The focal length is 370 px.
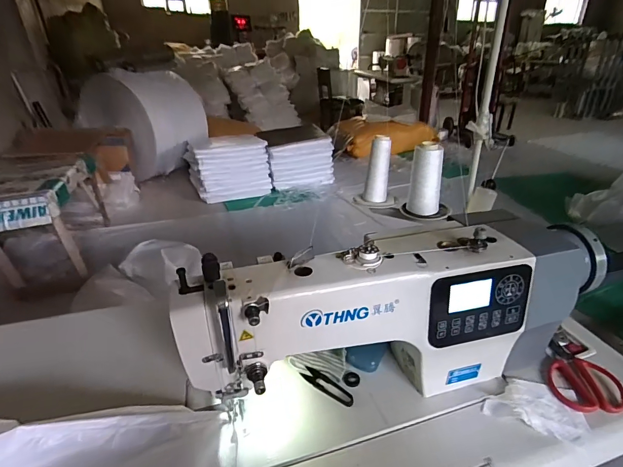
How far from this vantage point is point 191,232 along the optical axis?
270.7 centimetres

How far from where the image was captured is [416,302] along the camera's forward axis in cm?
46.2

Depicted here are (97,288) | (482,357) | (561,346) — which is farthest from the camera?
(97,288)

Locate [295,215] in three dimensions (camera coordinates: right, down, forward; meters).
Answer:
(-0.114, -0.143, 2.879)

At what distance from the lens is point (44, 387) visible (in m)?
0.55

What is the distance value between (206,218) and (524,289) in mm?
2564

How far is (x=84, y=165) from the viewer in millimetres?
2540

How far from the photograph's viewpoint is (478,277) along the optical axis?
46.6 cm

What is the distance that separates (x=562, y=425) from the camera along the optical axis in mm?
494

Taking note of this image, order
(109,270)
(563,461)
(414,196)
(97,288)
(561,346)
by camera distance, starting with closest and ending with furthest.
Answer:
(563,461) → (561,346) → (414,196) → (97,288) → (109,270)

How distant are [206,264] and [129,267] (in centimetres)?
177.4

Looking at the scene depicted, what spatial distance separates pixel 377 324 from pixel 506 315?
0.19 metres

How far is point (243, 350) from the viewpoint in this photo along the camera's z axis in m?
0.43

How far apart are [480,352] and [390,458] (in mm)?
217

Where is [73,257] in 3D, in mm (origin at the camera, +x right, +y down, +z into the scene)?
(-1256, 125, 2057)

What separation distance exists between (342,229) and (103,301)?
4.916 feet

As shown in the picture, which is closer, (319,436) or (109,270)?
(319,436)

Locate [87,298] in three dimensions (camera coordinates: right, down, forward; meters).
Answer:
(-0.986, 0.287, 1.714)

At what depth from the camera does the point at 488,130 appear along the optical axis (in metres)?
0.77

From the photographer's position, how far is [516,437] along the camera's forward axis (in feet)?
1.60

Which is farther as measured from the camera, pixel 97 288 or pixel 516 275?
pixel 97 288

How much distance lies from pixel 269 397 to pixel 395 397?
190mm

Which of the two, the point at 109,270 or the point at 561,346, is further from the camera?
the point at 109,270
